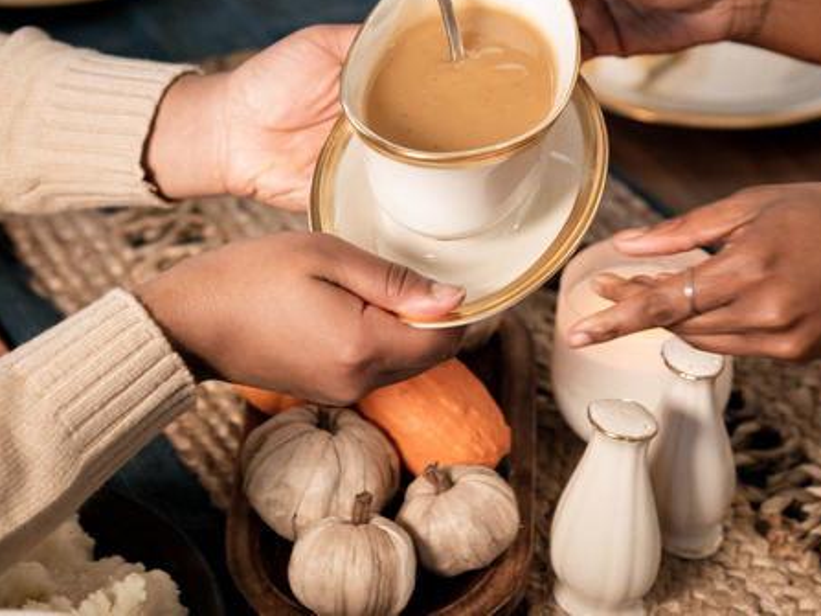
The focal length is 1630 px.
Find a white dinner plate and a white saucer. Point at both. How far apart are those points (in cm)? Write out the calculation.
White dinner plate: pixel (726, 72), depth ≈ 117.0 cm
White saucer: pixel (489, 250), depth ≈ 84.0 cm
Gap across the image ≈ 20.6 cm
Depth gap = 117.0 - 84.0 = 33.0 cm
Straight-line distance = sqrt(gap across the image^2 + depth gap^2) = sqrt(20.6^2 + 33.0^2) = 38.9 cm
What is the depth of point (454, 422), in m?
0.838
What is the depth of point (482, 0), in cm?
85.7
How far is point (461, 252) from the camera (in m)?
0.840
